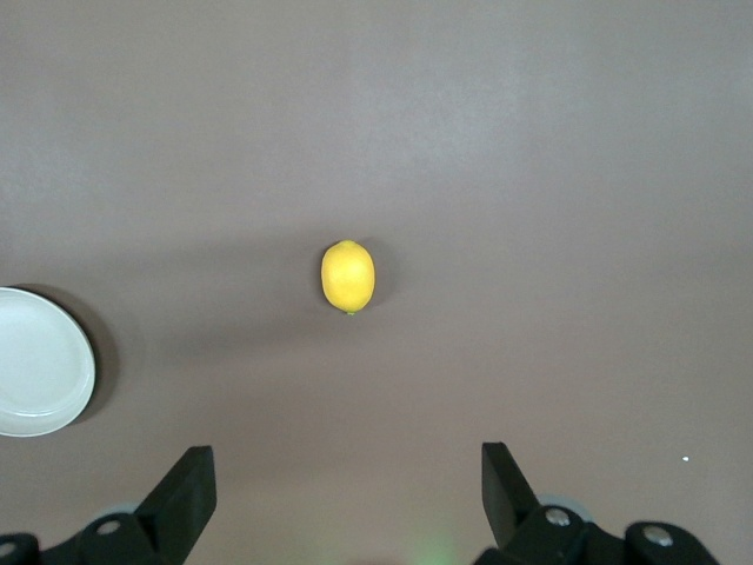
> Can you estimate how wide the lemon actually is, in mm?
64 millimeters
